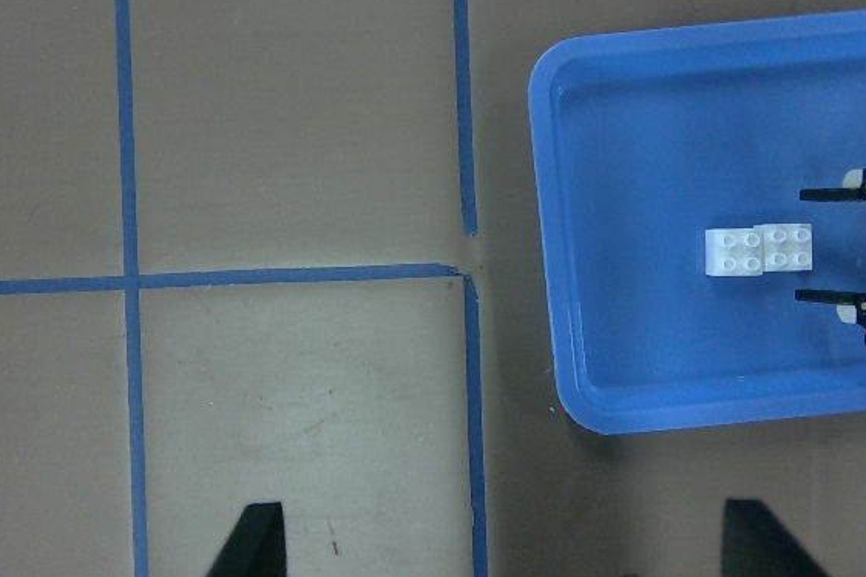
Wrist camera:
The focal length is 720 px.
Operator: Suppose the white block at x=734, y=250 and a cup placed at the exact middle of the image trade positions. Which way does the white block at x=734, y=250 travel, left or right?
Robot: left
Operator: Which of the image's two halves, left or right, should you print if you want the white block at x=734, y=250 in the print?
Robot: right
